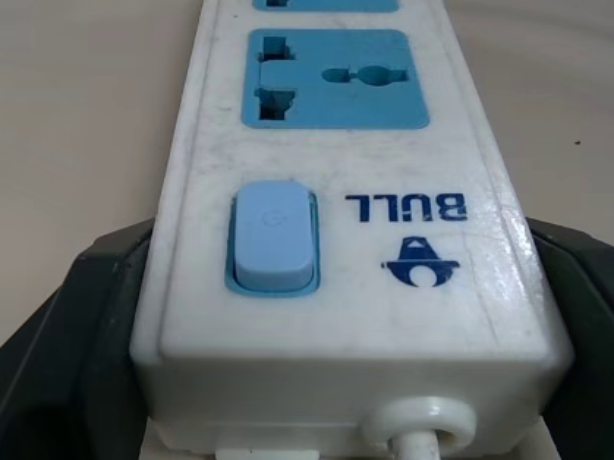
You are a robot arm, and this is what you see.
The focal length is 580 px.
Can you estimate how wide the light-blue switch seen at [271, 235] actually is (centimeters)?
1.1 cm.
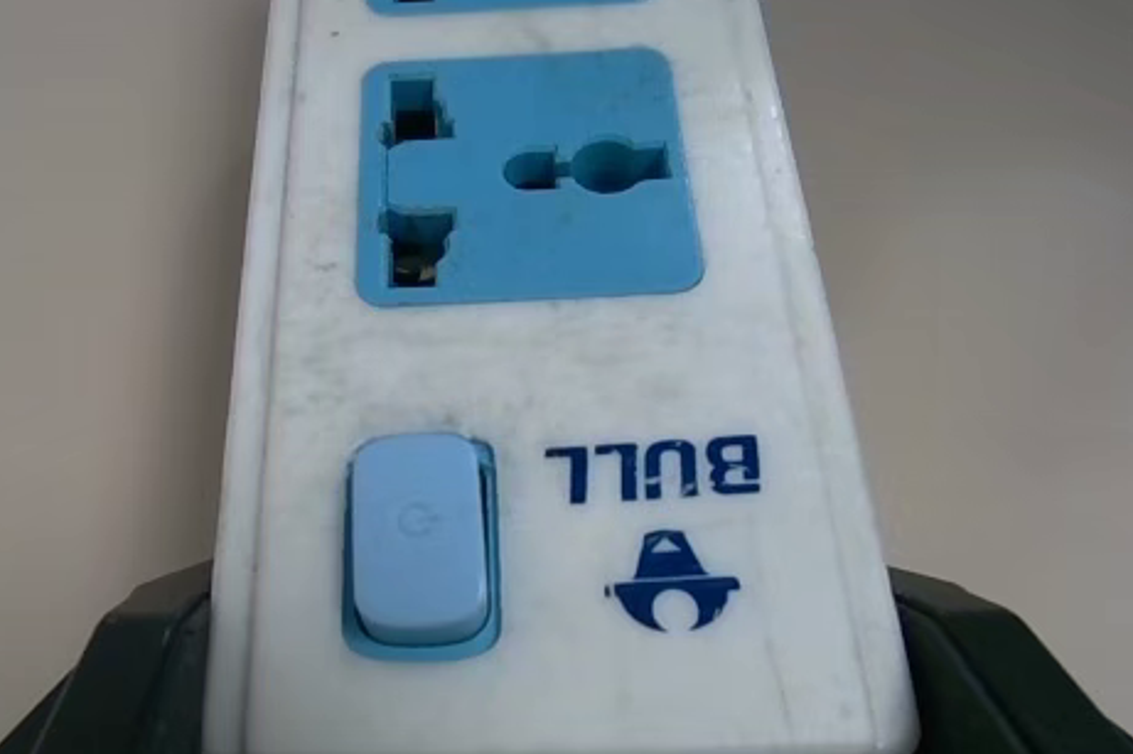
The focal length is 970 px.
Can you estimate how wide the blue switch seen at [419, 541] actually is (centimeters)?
1.2 cm.
